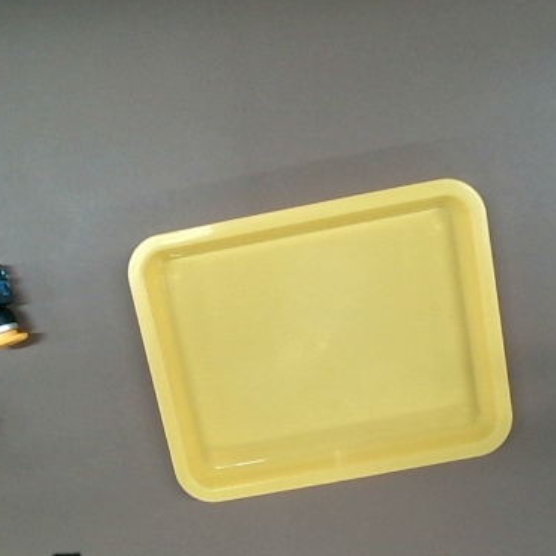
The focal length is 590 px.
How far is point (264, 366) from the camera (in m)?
0.583
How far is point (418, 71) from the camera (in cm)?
53.3
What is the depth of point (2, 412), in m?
0.597
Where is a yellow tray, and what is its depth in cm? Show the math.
Location: (321, 338)
Opposite edges: (152, 375), (497, 310)
Apparent size = √((497 − 152)² + (375 − 310)²) = 351 px
Actual size ≈ 33.4 cm
Depth = focal length × actual size ÷ apparent size = 590 × 33.4 ÷ 351 = 56.1 cm
